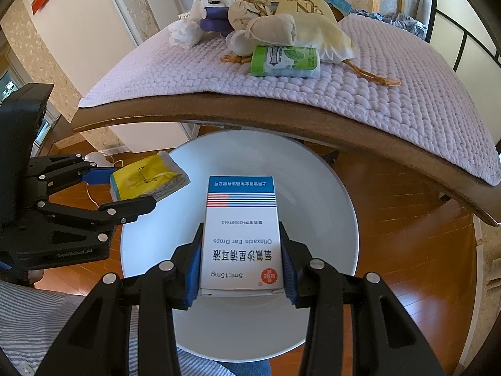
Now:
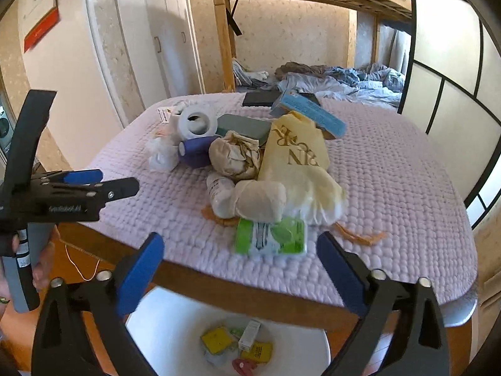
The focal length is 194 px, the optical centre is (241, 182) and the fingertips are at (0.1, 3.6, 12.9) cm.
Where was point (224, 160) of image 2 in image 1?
[240, 12]
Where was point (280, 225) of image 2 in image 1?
[292, 49]
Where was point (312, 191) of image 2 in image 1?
[322, 35]
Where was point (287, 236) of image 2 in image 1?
[300, 56]
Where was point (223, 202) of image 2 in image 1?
[239, 37]
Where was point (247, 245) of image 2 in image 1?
[262, 65]
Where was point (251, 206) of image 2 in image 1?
[264, 27]
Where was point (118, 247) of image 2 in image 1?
[137, 101]
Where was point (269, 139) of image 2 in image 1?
[279, 0]
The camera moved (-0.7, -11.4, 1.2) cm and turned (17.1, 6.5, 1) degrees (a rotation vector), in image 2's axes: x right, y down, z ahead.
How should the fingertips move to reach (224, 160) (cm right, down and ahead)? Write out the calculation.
In image 1: (240, 12)
Lens distortion: too large to triangulate
Depth by eye: about 18.5 cm
Right of the camera = (x - centre x) * depth / focal length = (224 - 241) * 18.5 / 194 = -1.6 cm
Down from the camera = (y - centre y) * depth / focal length = (160 - 182) * 18.5 / 194 = -2.1 cm
From the fingertips = (right, down, depth) - fingertips = (-1.6, -2.1, 18.5) - (0.1, 3.6, 12.9) = (-1.7, -5.7, 5.6) cm
Between the fingers? no
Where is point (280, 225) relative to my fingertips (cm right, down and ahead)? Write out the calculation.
In image 1: (292, 49)
Lens distortion: too large to triangulate
Depth by eye: about 16.6 cm
Right of the camera = (x - centre x) * depth / focal length = (280 - 241) * 16.6 / 194 = 3.3 cm
Down from the camera = (y - centre y) * depth / focal length = (225 - 182) * 16.6 / 194 = 3.7 cm
From the fingertips = (right, down, depth) - fingertips = (3.3, 3.7, 16.6) - (0.1, 3.6, 12.9) = (3.2, 0.1, 3.7) cm
Between the fingers? no
